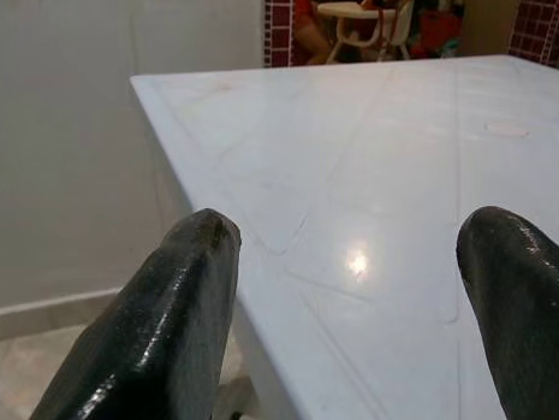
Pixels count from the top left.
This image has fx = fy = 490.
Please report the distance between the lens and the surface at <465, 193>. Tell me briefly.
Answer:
Maybe 0.393 m.
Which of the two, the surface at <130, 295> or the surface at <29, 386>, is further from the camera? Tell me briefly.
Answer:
The more distant is the surface at <29, 386>.
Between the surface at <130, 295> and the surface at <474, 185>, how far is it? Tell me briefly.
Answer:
Straight line: 0.386 m.
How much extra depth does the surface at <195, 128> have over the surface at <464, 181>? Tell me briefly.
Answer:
My estimate is 0.119 m.
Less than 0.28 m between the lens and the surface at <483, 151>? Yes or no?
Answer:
no
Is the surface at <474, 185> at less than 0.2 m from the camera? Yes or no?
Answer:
no
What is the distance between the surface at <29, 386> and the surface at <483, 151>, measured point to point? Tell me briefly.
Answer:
1.116 m or so.
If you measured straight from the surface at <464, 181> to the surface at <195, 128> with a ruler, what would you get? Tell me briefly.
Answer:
Approximately 0.285 m.
